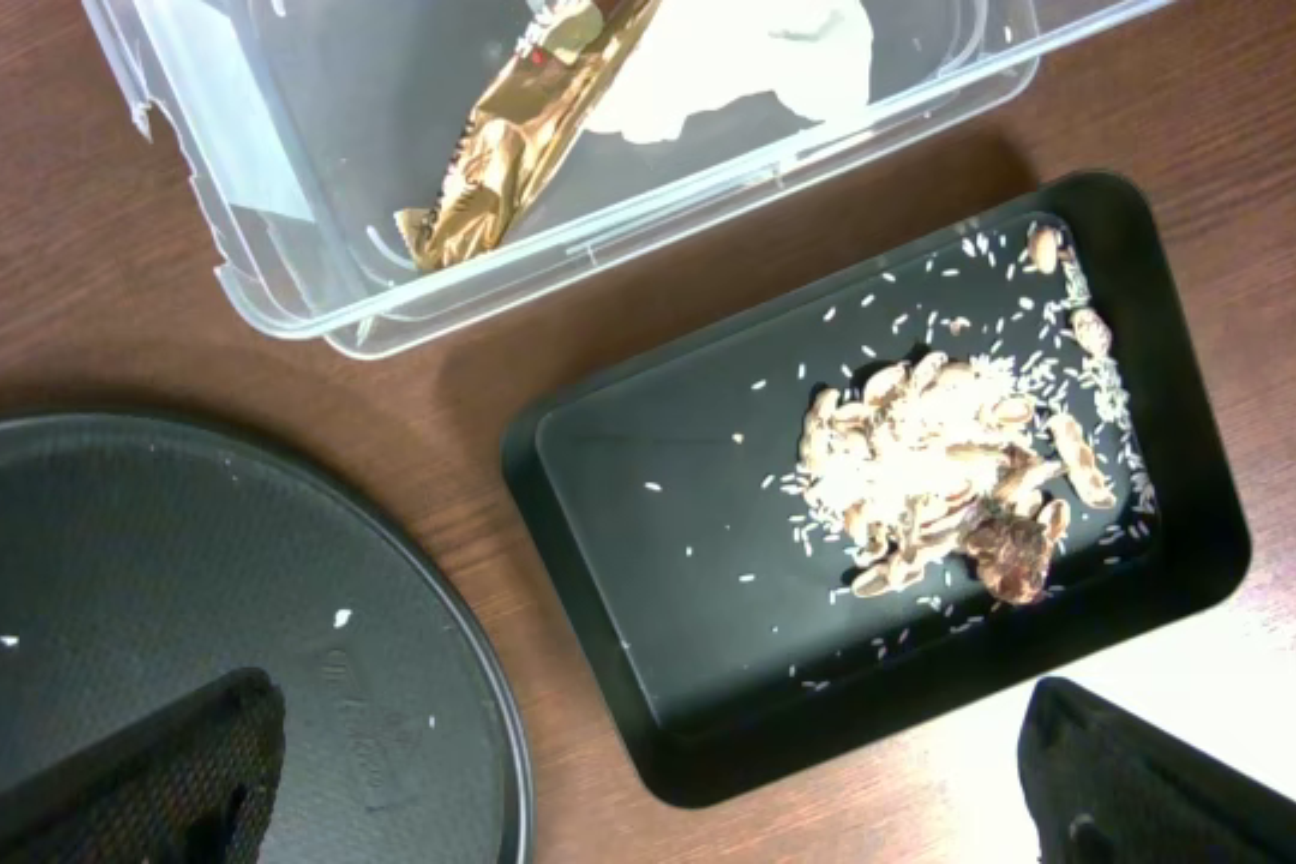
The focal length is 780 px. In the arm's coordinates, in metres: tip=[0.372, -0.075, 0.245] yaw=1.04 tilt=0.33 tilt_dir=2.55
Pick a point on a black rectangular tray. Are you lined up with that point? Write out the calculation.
Black rectangular tray: pixel (762, 673)
Where the gripper would land: (636, 450)
Offset right in the picture ≈ 0.058 m
Offset up in the picture ≈ -0.103 m
Picture right, in the arm's axes = (cos(yaw), sin(yaw)) = (cos(1.04), sin(1.04)) = (0.506, 0.862)
Picture up, in the arm's axes = (-sin(yaw), cos(yaw)) = (-0.862, 0.506)
Move = offset right * picture right + offset up * picture up = 0.058 * (0.506, 0.862) + (-0.103) * (-0.862, 0.506) = (0.118, -0.002) m
Target = tip + move = (0.372, -0.075) + (0.118, -0.002) = (0.490, -0.077) m
Distance to move = sqrt(0.118^2 + (-0.002)^2) = 0.118 m
Lined up (within 0.02 m)? 0.118 >= 0.02, so no
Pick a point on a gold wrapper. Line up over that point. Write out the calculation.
Gold wrapper: pixel (534, 109)
Where the gripper would land: (636, 450)
Offset right in the picture ≈ -0.038 m
Offset up in the picture ≈ 0.132 m
Picture right, in the arm's axes = (cos(yaw), sin(yaw)) = (cos(1.04), sin(1.04)) = (0.506, 0.862)
Picture up, in the arm's axes = (-sin(yaw), cos(yaw)) = (-0.862, 0.506)
Move = offset right * picture right + offset up * picture up = -0.038 * (0.506, 0.862) + 0.132 * (-0.862, 0.506) = (-0.133, 0.034) m
Target = tip + move = (0.372, -0.075) + (-0.133, 0.034) = (0.239, -0.041) m
Distance to move = sqrt((-0.133)^2 + 0.034^2) = 0.137 m
Lined up already (within 0.02 m)? 0.137 >= 0.02, so no
